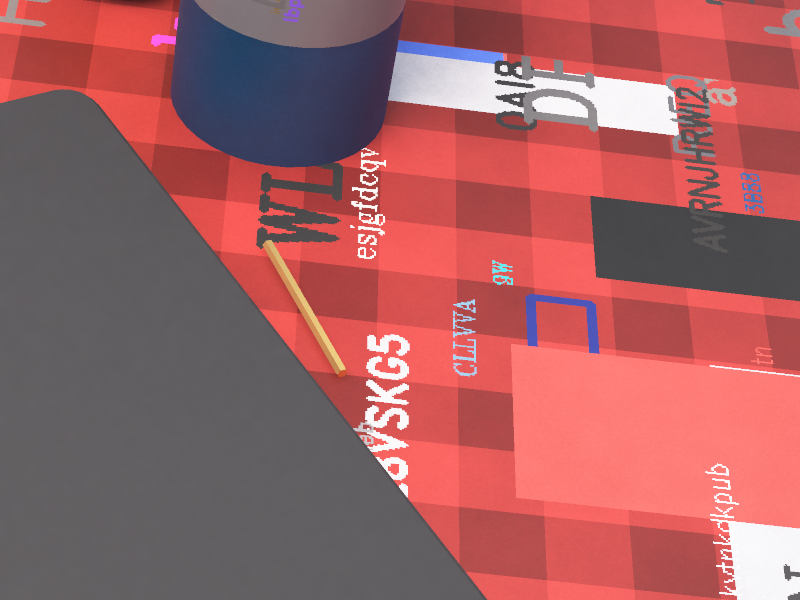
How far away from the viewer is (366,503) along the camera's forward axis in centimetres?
58.7

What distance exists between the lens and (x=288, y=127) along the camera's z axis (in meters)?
0.683

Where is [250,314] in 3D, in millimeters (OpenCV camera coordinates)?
(-36, 4, 629)

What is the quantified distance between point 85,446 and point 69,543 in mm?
30

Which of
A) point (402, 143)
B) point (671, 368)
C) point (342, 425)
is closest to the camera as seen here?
point (342, 425)

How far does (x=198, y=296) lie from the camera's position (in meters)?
0.631

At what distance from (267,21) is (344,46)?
0.022 meters

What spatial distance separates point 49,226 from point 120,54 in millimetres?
92

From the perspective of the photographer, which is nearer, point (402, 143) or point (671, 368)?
point (671, 368)

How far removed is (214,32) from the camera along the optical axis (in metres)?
0.672

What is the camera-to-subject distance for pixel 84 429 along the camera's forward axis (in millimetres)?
591

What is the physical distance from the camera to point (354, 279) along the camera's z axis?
0.662 meters

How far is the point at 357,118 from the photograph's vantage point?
2.269 feet

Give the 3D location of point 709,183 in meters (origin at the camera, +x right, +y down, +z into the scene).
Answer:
(0.086, -0.032, 0.714)

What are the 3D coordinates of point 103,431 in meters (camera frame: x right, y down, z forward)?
(-0.068, 0.030, 0.592)

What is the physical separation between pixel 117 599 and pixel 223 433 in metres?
0.057

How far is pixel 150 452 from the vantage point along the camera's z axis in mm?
589

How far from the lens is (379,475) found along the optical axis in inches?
23.38

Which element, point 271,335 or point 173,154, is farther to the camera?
point 173,154

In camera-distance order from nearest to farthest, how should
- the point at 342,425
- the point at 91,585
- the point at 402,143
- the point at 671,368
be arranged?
1. the point at 91,585
2. the point at 342,425
3. the point at 671,368
4. the point at 402,143

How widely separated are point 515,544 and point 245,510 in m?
0.066

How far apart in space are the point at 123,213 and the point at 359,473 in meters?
0.103

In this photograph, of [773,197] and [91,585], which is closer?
[91,585]
